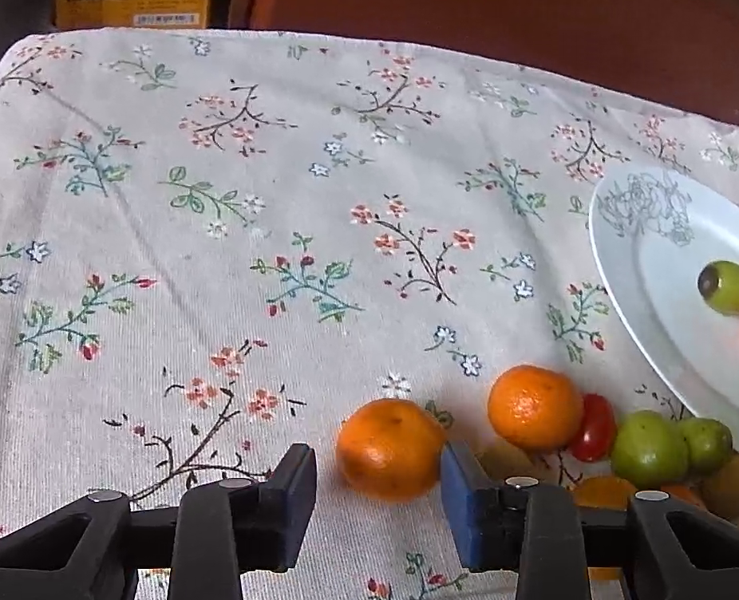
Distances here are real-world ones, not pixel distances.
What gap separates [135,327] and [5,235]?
6.8cm

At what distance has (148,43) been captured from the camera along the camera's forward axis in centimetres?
28.3

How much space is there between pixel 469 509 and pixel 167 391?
11.2cm

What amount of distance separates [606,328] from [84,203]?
0.753 feet

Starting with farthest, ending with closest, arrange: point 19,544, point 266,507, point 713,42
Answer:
point 713,42 → point 266,507 → point 19,544

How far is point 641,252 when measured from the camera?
11.31 inches

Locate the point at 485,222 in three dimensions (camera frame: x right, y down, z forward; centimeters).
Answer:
(5.3, -3.6, 26.9)

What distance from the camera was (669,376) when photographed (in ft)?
0.741

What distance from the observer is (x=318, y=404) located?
195 mm

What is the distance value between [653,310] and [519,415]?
0.119 metres

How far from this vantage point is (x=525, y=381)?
0.622 feet

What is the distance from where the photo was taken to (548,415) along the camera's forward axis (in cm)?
18.5

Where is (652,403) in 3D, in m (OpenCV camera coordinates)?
(0.121, 0.044, 0.233)

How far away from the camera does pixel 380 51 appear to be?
13.08 inches

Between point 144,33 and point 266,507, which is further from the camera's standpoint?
point 144,33

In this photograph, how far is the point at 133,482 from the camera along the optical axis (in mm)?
160

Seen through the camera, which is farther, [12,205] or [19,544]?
[12,205]

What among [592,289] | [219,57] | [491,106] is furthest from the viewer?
[491,106]

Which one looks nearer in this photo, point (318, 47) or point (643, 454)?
point (643, 454)

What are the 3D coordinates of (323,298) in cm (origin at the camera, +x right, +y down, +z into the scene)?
(-1.7, 0.0, 22.3)

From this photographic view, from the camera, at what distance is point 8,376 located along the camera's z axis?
6.52 inches

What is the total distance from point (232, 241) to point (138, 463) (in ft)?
0.316

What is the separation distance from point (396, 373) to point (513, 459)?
0.168ft
